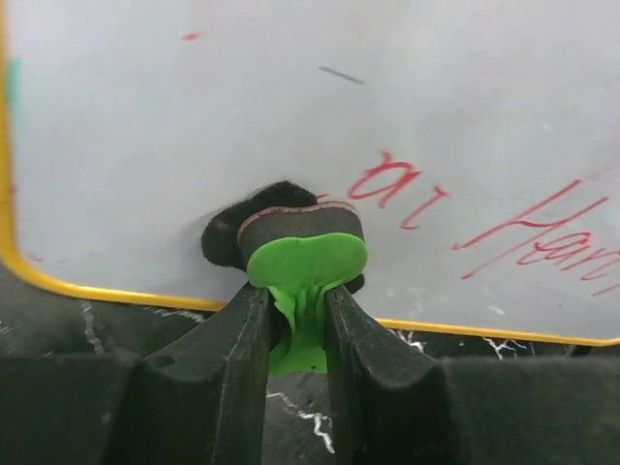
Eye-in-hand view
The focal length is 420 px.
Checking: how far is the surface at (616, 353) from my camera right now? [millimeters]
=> Roughly 287 mm from the viewpoint.
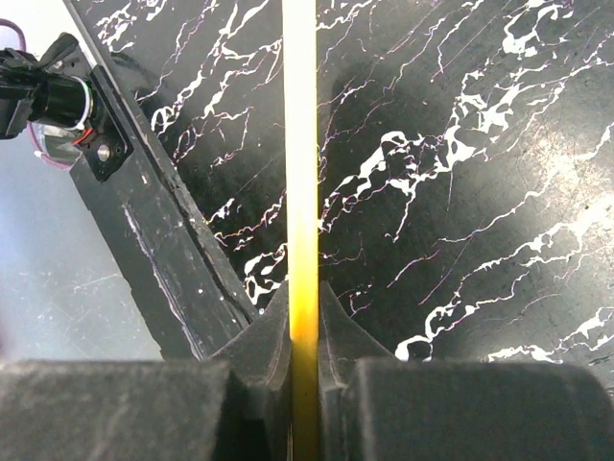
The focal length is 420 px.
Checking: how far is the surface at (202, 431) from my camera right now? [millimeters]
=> Roughly 33 mm from the viewpoint.
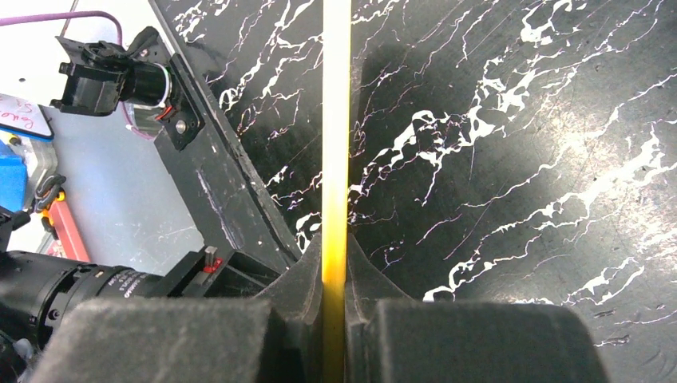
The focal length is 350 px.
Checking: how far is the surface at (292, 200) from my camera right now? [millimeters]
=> Roughly 419 mm from the viewpoint.
